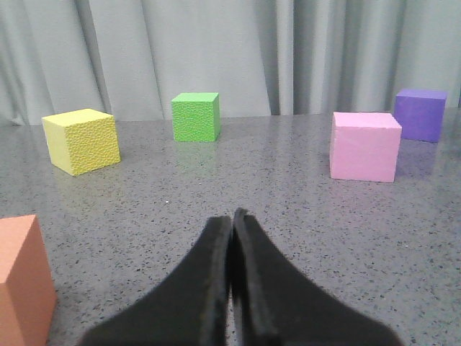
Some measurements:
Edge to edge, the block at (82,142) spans 8 cm.
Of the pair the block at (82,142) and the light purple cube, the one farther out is the light purple cube.
